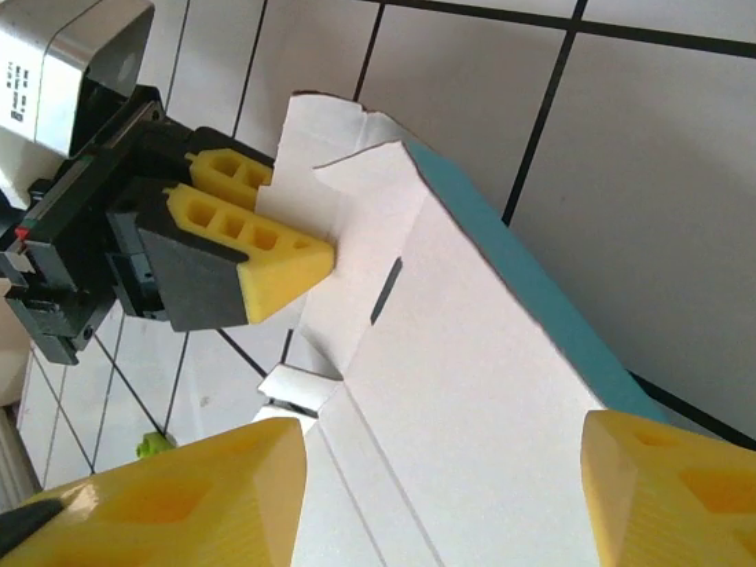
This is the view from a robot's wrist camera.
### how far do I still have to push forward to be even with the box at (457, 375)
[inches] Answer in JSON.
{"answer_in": 3.5}

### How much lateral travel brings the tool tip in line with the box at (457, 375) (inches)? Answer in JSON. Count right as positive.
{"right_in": 0.3}

